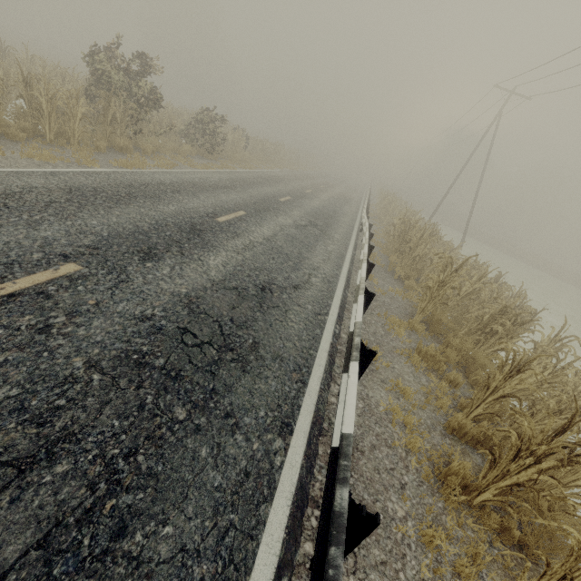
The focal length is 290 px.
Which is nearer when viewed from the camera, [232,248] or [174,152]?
[232,248]

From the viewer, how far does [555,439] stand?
304 cm

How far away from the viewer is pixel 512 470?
124 inches

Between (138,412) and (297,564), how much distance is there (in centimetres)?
183

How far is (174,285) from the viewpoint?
448cm

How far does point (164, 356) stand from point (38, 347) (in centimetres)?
113

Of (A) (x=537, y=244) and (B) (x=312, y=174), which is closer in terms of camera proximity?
(B) (x=312, y=174)

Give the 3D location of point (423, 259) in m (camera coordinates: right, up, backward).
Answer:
(4.98, 1.17, -10.88)

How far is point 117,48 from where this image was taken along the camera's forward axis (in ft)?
38.3

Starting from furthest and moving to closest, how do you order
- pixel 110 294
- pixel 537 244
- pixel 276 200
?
1. pixel 537 244
2. pixel 276 200
3. pixel 110 294

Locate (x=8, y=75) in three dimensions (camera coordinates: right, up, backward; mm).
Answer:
(-9802, 7466, -10102)

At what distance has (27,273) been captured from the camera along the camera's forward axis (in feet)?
11.6

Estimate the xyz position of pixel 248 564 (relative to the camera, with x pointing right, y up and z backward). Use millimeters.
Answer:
(-306, -1984, -2105)

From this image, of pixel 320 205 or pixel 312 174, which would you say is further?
pixel 312 174

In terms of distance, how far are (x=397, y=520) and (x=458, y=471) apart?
1.09 m

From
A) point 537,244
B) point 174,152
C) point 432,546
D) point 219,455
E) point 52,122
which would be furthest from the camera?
point 537,244

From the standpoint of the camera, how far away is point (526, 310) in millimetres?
9289

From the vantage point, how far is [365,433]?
3.78 m

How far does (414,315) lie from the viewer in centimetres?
799

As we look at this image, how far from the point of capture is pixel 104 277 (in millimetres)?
4016
